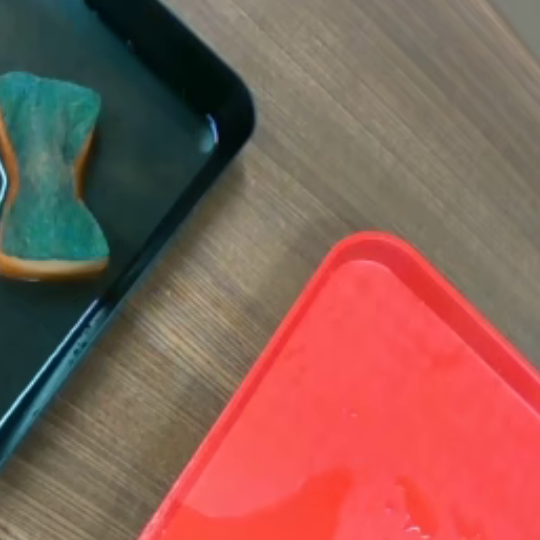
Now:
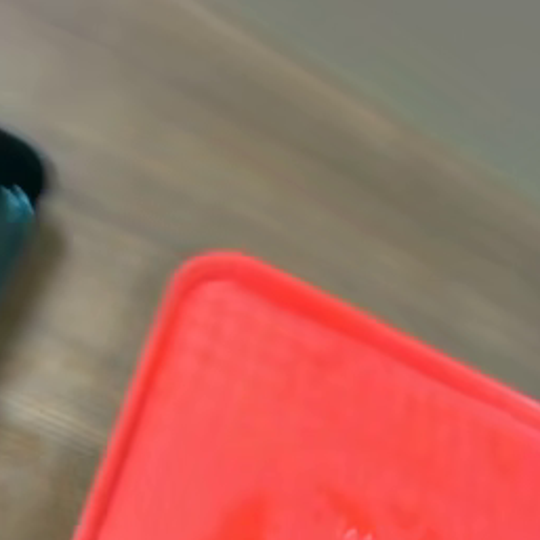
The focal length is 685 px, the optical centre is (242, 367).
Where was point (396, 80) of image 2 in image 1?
out of view
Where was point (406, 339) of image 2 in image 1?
[525, 364]
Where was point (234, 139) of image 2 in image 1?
[427, 111]
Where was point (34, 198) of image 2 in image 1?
[235, 143]
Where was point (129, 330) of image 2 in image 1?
[277, 285]
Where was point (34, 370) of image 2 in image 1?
[186, 302]
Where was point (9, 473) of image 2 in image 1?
[142, 392]
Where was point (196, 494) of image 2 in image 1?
[293, 455]
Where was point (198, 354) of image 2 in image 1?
[332, 325]
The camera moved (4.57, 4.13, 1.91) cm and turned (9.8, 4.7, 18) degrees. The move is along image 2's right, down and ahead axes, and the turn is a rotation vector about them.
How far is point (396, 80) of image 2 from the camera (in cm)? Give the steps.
In image 1: out of view, so can't triangulate
Estimated depth ≈ 54.9 cm
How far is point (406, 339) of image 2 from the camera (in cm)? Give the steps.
In image 1: (525, 364)
Lens distortion: small
Corrected for the turn = (525, 364) rotated by (-9.8, -4.7, -18) degrees = (467, 402)
Parallax in y = 402 - 339 = 63 px
Pixels from centre = 402 - 367 = 35 px
Depth = (focal length · move down - pixels from centre · move ahead) / parallax = (685 · 4.13 - 35 · 1.91) / 63 = (2829.05 - 66.85) / 63 = 2762.2 / 63 = 43.8 cm
